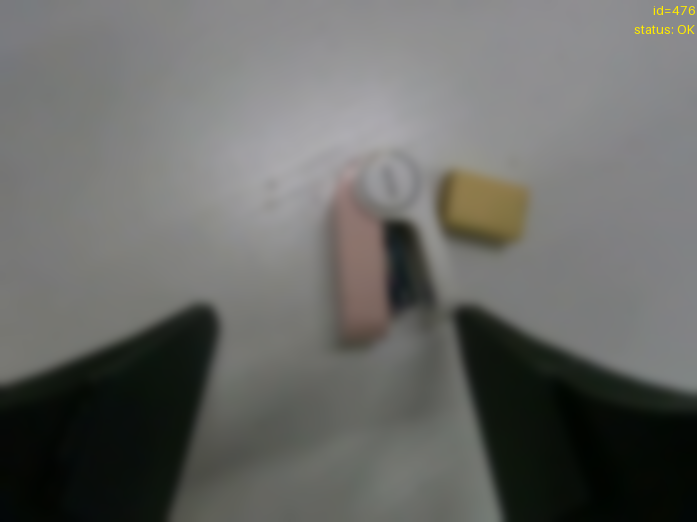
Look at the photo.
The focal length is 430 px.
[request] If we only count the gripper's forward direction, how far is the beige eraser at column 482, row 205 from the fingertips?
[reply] about 1.5 inches
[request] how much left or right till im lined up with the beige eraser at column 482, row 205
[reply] right 2.2 inches
